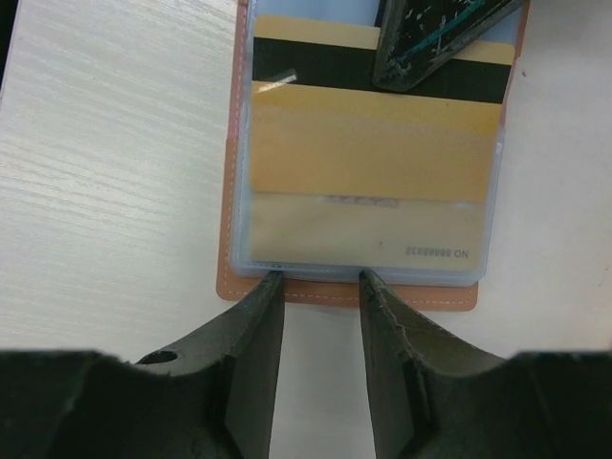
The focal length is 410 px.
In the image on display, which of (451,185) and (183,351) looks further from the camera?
(451,185)

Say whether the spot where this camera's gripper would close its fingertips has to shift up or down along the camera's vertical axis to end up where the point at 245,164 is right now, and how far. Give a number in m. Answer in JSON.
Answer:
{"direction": "up", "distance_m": 0.038}

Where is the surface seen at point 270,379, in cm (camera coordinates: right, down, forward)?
(-0.9, 4.0, 11.1)

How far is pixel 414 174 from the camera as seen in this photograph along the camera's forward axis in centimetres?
14.2

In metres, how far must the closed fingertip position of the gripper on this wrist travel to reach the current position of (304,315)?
0.021

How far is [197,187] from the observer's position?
0.145 meters

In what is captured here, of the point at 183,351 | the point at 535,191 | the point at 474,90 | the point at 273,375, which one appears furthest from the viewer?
the point at 535,191

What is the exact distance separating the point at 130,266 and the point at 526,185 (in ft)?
0.520

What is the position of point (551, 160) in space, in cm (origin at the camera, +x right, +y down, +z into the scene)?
(10.4, -2.9, 16.9)

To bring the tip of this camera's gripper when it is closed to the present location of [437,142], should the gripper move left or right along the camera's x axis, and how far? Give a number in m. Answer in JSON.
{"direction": "right", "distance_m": 0.040}

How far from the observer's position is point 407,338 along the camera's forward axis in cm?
8.4

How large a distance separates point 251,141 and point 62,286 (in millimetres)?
81

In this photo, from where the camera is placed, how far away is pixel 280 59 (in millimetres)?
130

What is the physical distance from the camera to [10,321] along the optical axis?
14.2 centimetres

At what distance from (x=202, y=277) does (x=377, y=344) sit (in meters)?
0.075

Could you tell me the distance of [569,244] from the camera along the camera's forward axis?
0.585ft

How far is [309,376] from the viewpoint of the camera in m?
0.166

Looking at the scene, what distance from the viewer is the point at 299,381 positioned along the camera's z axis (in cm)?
16.6

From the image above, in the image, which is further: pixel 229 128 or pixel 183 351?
pixel 229 128

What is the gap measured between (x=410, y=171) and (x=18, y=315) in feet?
0.465

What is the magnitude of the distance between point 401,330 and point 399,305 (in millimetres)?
17

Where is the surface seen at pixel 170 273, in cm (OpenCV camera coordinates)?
(-4.8, 1.6, 14.9)

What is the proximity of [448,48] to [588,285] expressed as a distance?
13.3cm

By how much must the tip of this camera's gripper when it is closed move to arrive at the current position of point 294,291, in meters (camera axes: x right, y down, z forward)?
(-0.010, 0.006, 0.007)

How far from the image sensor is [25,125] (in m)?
0.133

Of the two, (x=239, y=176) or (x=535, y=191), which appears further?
(x=535, y=191)

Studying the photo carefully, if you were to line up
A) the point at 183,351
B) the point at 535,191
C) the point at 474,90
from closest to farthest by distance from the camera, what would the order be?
1. the point at 183,351
2. the point at 474,90
3. the point at 535,191
